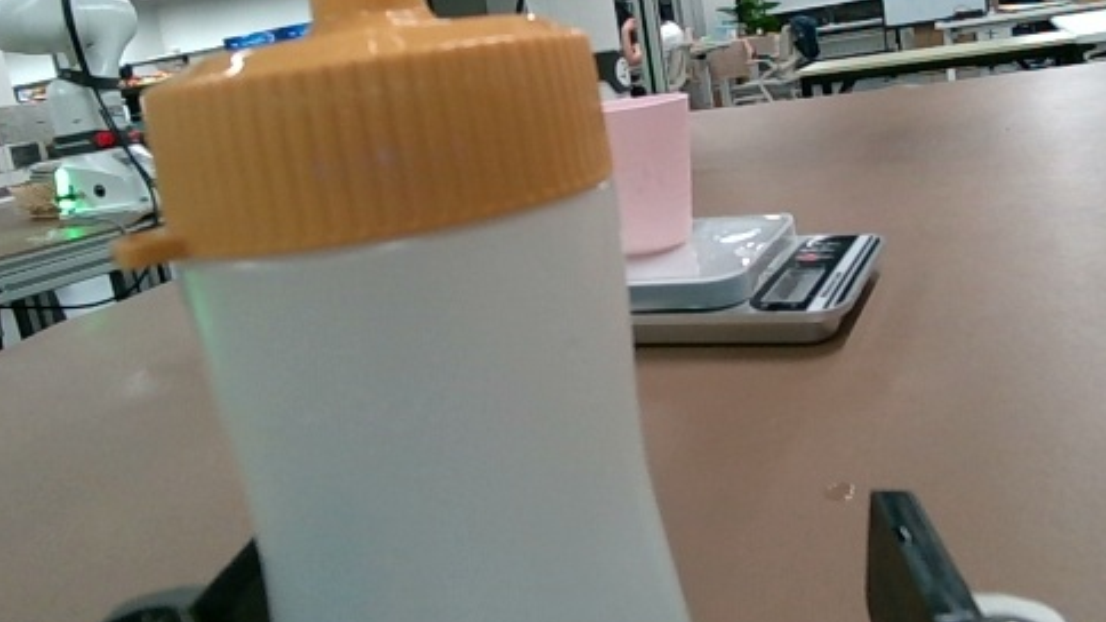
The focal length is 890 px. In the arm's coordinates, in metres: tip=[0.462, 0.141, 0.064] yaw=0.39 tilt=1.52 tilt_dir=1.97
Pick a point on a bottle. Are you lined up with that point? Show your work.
Bottle: pixel (428, 387)
Spot straight below the gripper: below the image
Error right in the image ≈ -0.009 m
Error up in the image ≈ -0.060 m (measured in the arm's xy plane; from this camera angle, the point appears above the landing spot)
Image right, in the arm's axes = (cos(yaw), sin(yaw)) = (cos(0.39), sin(0.39)) = (0.925, 0.380)
Image up, in the arm's axes = (-sin(yaw), cos(yaw)) = (-0.380, 0.925)
Move = error right × image right + error up × image up = -0.009 × (0.925, 0.380) + (-0.060) × (-0.380, 0.925) = (0.014, -0.059) m
Goal = tip + move = (0.462, 0.141) + (0.014, -0.059) = (0.476, 0.082) m
Distance to move = √(0.014² + (-0.059)²) = 0.061 m
Lined up (within 0.02 m)? 0.061 ≥ 0.02, so no
